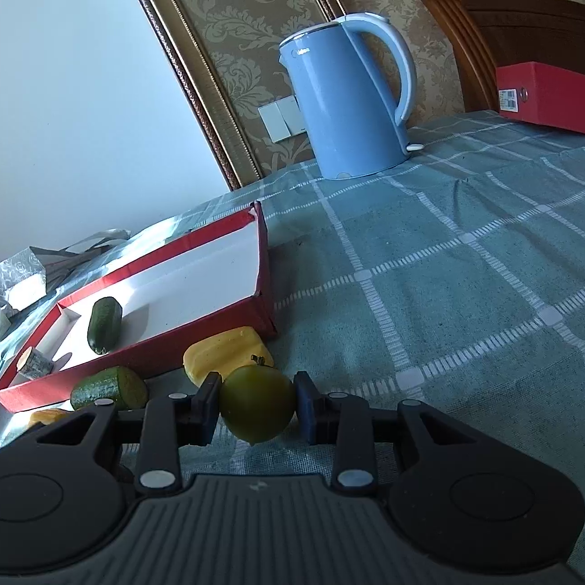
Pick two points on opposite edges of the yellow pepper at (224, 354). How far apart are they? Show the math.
Physical span ≈ 4.9 cm
Opposite edges: (183, 365), (264, 344)
Apparent span = √((264 - 183)² + (365 - 344)²) = 84 px
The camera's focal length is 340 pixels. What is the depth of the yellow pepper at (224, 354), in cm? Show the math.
Depth = focal length · physical span / apparent span = 340 · 4.9 / 84 = 19.8 cm
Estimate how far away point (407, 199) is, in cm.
30.5
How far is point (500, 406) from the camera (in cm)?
11.1
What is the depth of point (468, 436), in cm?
6.5
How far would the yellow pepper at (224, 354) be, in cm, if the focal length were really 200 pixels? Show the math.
Depth = focal length · physical span / apparent span = 200 · 4.9 / 84 = 11.7 cm
